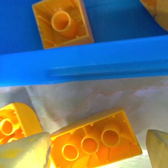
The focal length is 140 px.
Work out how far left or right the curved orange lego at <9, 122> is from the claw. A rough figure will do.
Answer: left 7cm
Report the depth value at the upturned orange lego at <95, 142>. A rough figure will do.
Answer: ~9cm
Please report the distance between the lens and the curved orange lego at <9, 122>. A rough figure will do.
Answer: ~11cm
